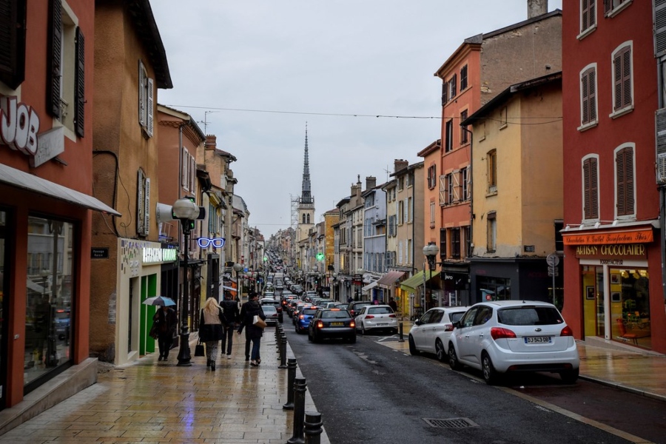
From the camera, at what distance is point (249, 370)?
552 inches

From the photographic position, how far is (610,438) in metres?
8.04

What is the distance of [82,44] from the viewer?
1100 centimetres

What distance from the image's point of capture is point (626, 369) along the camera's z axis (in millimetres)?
13891

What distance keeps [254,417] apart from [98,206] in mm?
4232

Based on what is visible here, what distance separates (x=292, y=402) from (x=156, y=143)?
39.9 ft

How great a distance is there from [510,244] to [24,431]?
21.1m

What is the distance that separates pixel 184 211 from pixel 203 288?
21.3m

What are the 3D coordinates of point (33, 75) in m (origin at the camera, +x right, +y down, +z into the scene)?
(-3.94, -1.92, 8.48)

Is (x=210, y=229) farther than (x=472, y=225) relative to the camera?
Yes

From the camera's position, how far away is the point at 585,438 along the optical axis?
8086 mm

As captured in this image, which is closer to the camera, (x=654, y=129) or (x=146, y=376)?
(x=146, y=376)

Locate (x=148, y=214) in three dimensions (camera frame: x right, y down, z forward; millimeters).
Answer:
(-5092, -214, 17781)

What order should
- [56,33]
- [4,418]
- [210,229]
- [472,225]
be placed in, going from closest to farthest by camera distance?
[4,418]
[56,33]
[472,225]
[210,229]

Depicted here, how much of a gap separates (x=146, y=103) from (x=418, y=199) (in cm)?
2825

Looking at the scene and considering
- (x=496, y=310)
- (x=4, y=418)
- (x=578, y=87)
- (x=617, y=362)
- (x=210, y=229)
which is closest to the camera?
(x=4, y=418)

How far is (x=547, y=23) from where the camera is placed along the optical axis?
31.1 meters

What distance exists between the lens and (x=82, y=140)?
1132 cm

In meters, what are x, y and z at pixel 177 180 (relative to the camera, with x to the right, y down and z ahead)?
(-6.02, -1.62, 25.03)

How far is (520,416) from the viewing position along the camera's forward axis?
375 inches

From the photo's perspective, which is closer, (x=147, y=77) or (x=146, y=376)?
(x=146, y=376)

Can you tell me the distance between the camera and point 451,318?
17.0m

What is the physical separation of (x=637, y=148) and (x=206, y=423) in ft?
44.8
